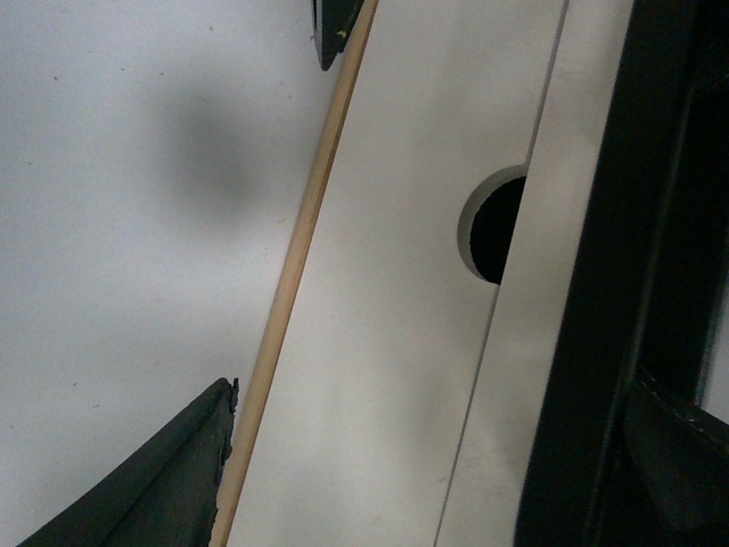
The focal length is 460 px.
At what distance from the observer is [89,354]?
18.3 cm

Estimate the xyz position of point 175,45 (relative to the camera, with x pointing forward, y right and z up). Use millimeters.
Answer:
(194, -81, 101)

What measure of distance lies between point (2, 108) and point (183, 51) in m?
0.073

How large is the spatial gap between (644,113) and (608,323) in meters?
0.042

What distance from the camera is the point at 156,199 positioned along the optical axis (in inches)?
7.64

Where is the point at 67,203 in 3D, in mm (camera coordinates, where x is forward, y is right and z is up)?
(173, -115, 29)

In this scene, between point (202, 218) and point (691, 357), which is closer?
point (691, 357)

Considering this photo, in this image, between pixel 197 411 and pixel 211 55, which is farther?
pixel 211 55

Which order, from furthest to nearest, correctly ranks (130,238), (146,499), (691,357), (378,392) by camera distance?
(130,238) → (378,392) → (691,357) → (146,499)

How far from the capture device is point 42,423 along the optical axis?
0.174 m

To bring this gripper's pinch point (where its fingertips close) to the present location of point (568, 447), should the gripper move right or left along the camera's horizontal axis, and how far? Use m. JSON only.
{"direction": "right", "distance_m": 0.031}

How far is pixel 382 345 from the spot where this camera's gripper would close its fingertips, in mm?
73

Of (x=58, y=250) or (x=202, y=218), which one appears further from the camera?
(x=202, y=218)

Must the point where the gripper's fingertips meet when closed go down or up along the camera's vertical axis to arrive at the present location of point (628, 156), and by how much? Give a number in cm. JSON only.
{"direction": "up", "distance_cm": 4.6}

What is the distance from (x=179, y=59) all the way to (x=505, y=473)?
0.202 m

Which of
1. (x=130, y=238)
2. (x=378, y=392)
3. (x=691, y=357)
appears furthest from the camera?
(x=130, y=238)

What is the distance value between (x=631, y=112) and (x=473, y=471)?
94mm

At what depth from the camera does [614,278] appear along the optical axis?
0.283ft

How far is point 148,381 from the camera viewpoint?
19.9 centimetres

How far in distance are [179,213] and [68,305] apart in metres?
0.057

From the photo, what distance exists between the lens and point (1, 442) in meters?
0.167

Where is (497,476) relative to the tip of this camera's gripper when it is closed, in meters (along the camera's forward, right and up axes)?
(0.015, 0.026, -0.028)

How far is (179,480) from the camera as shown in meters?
0.077

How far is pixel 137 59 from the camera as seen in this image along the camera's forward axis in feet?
0.606

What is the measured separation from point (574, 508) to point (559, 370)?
2.5 cm

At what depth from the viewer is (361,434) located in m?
0.168

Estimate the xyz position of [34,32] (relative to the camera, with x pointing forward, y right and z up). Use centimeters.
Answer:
(16.3, -11.9, 8.9)
